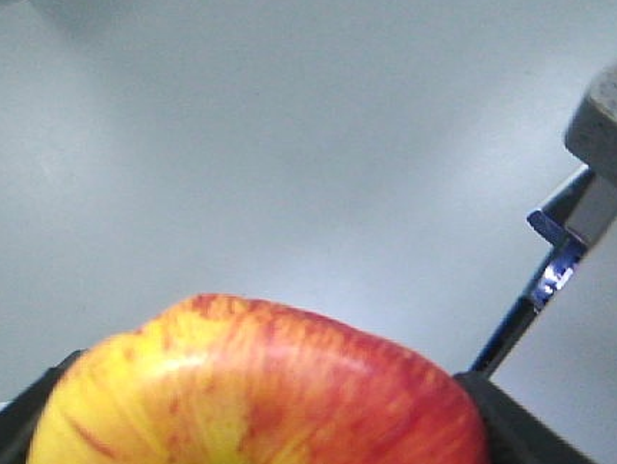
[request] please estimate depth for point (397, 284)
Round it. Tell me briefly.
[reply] Roughly 1.2 m from the viewpoint.
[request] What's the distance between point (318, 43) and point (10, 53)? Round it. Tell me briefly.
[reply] approx 0.6 m
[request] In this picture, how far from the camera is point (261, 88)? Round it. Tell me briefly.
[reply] Close to 1.4 m.
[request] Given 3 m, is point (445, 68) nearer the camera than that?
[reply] yes
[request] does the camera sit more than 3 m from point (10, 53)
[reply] no
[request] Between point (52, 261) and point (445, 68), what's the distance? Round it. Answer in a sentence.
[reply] I'd say 0.8 m.
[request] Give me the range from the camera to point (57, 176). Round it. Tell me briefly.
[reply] Looks like 1.4 m.
